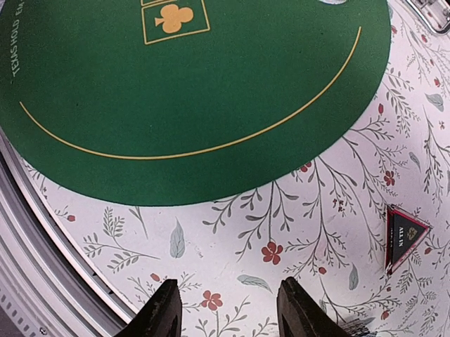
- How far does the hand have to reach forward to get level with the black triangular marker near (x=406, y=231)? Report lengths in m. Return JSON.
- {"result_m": 0.067}
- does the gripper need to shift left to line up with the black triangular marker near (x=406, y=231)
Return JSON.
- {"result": false}
